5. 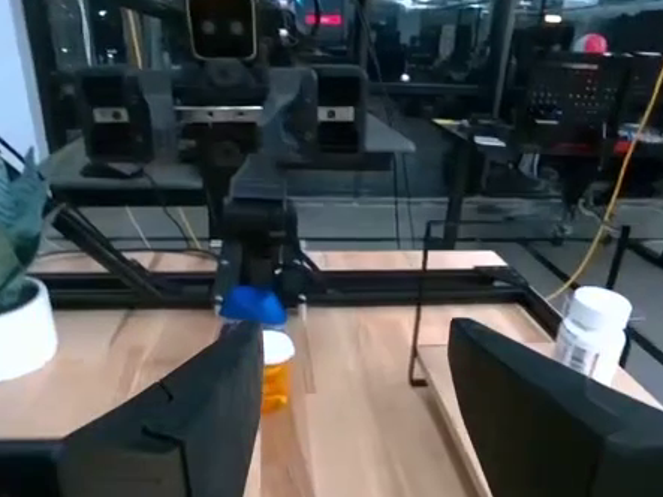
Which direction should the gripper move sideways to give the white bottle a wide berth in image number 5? Left.
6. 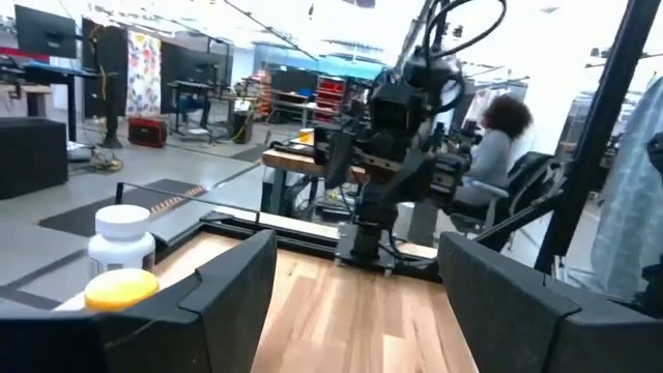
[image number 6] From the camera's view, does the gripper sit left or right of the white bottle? Right.
